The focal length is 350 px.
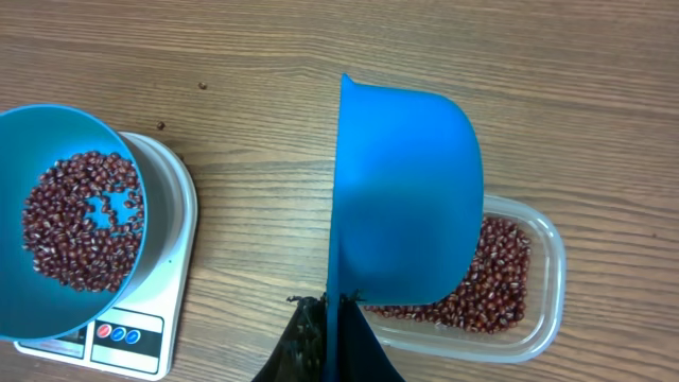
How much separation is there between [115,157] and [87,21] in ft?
0.60

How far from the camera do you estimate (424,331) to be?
0.892ft

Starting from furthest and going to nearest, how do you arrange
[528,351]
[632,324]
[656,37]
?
[656,37] → [632,324] → [528,351]

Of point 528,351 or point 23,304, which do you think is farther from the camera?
point 23,304

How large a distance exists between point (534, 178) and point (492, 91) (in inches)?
3.59

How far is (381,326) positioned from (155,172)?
213 mm

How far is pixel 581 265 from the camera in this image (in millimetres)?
309

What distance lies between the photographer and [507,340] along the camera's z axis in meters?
0.26

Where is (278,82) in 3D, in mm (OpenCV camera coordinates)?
(-58, -107, 345)

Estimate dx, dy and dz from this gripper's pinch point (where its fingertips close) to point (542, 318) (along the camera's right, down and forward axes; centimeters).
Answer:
(14.9, 5.9, 15.1)

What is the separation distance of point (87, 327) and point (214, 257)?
13.0 cm

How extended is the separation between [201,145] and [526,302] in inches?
12.70

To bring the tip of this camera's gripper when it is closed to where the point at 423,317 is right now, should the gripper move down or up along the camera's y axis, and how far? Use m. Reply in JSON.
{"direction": "down", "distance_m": 0.070}

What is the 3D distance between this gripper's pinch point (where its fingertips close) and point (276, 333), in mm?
256

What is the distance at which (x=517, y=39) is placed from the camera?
1.092ft

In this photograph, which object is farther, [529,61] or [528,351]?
[529,61]

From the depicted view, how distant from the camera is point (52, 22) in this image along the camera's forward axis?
36.9 centimetres

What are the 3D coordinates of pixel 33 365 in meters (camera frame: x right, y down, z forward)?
(-0.298, 0.173, 0.336)

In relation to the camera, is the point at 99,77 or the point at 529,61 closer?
the point at 529,61

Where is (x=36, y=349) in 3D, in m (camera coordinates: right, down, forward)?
(-0.283, 0.151, 0.322)

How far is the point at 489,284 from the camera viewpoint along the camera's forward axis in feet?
0.90

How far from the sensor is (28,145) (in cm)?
27.9

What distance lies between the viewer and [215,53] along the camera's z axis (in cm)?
35.3

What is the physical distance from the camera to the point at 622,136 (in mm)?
317

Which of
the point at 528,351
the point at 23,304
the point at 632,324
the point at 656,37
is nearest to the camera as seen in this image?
the point at 528,351

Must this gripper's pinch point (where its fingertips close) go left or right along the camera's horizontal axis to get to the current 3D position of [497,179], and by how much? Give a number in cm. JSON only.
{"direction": "right", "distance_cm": 15.0}

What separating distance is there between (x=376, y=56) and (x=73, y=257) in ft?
1.08
